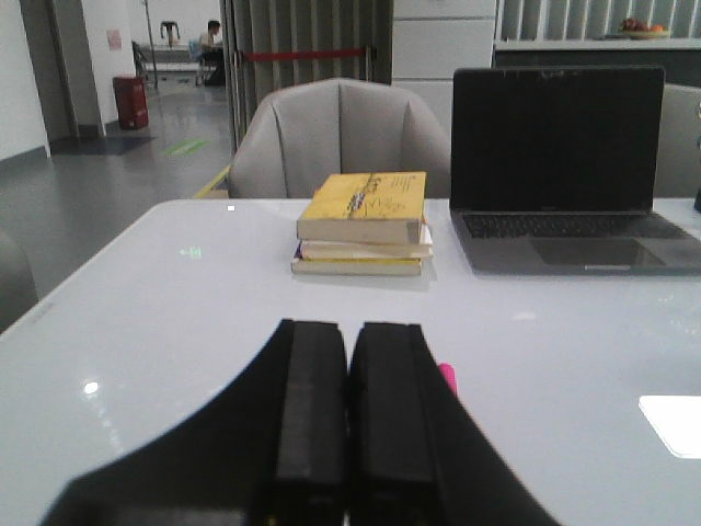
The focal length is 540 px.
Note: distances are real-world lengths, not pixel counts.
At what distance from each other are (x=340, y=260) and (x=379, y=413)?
0.545 meters

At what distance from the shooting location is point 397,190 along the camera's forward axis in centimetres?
71.1

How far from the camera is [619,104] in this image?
2.551 ft

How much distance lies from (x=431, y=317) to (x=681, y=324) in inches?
9.29

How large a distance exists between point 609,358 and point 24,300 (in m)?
0.702

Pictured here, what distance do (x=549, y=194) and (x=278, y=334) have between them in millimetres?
769

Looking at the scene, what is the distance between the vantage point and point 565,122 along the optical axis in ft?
2.572

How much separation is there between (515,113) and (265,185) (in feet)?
1.710

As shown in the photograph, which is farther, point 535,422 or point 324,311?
point 324,311

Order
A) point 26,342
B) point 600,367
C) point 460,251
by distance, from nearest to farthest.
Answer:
point 600,367 < point 26,342 < point 460,251

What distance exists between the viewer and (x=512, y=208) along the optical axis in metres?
0.811

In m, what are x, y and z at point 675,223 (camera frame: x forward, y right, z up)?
(0.784, 0.469, 0.022)

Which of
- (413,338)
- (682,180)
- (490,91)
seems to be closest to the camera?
(413,338)

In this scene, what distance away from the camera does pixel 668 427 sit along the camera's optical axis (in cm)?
38.3

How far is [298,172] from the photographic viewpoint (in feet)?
3.767

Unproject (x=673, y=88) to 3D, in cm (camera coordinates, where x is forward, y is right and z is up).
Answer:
(107.6, 63.9, 29.8)

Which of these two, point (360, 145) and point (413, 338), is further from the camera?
point (360, 145)

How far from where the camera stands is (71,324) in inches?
20.92

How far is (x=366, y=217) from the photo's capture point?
0.614 m

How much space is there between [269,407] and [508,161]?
0.769 metres

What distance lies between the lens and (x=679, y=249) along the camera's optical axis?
0.666m

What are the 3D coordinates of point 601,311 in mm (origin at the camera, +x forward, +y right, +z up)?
(541, 250, -73)

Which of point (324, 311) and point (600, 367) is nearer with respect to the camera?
point (600, 367)
